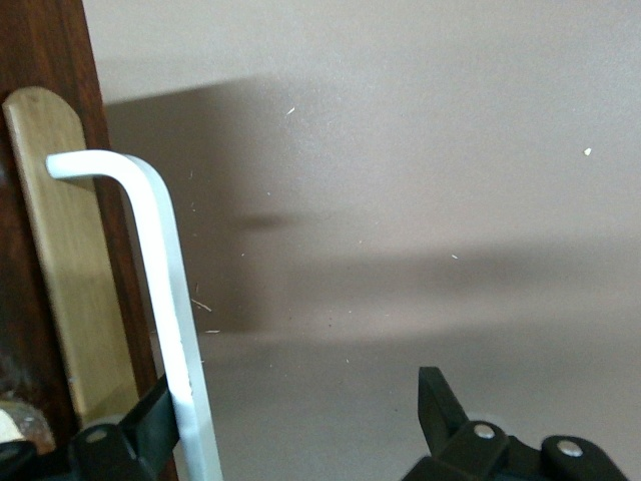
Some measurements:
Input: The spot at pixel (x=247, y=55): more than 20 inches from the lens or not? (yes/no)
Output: no
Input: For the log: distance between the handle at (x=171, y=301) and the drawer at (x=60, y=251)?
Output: I get 4.2 centimeters.
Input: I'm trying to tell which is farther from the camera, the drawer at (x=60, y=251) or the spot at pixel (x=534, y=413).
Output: The spot at pixel (x=534, y=413), I'd say.
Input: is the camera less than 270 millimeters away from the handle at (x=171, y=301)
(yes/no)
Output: yes
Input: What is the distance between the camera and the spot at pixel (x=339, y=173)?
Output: 25.8 centimeters or so.
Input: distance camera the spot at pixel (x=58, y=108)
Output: The camera is 13.2 centimeters from the spot at pixel (x=58, y=108).
